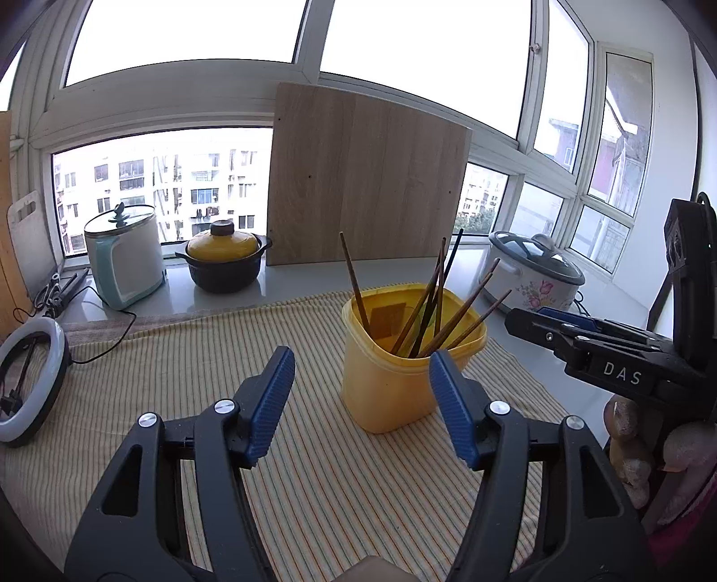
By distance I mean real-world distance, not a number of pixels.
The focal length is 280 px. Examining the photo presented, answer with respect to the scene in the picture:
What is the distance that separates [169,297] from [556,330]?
1.863 ft

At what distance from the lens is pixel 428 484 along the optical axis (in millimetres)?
236

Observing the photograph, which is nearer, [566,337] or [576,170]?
[566,337]

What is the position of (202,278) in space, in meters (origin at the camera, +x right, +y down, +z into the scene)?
(-0.289, -0.009, 0.453)

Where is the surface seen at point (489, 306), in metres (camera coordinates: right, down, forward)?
(0.311, 0.057, 0.612)

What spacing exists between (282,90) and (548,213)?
1.573 meters

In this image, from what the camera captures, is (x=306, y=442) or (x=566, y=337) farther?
(x=306, y=442)

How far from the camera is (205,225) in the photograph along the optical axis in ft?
1.972

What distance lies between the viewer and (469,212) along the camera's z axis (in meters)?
1.001

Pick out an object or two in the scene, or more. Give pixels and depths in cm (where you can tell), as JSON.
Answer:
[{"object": "yellow plastic container", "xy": [395, 379], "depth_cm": 22.8}, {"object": "white-and-teal kettle", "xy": [122, 260], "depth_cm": 33.9}, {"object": "striped cloth", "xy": [179, 375], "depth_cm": 29.8}, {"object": "yellow-lidded black pot", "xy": [223, 264], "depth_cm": 44.0}, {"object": "wooden board", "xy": [368, 197], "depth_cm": 64.4}, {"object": "ring light", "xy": [32, 379]}]

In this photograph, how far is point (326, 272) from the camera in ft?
2.066

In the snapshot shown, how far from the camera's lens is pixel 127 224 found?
344 mm

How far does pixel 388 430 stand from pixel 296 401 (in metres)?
0.116

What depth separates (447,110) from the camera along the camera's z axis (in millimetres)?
712

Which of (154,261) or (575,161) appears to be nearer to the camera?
(154,261)

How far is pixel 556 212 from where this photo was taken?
4.549ft

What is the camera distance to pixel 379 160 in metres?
0.611

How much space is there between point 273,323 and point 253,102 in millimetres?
445
